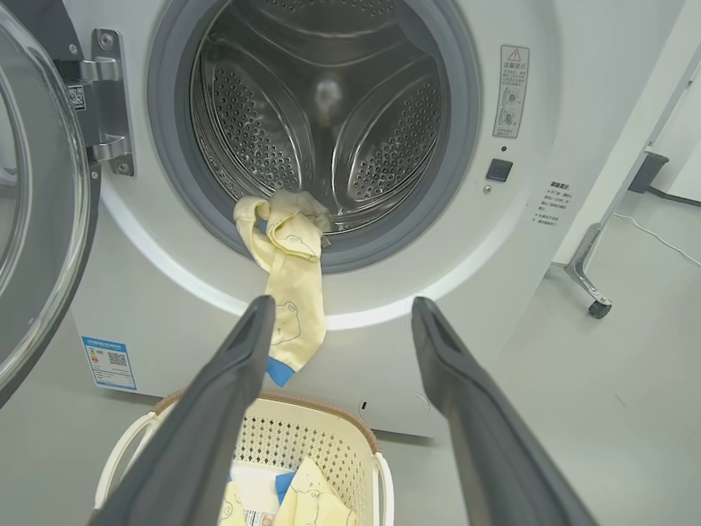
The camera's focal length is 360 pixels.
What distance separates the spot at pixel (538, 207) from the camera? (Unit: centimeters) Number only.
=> 38.9
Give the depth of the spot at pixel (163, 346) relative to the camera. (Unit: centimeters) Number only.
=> 51.5
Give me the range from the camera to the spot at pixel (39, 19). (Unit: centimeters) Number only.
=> 24.3
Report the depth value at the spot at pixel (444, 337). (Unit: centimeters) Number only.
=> 8.8
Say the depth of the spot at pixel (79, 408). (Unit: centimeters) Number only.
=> 56.8
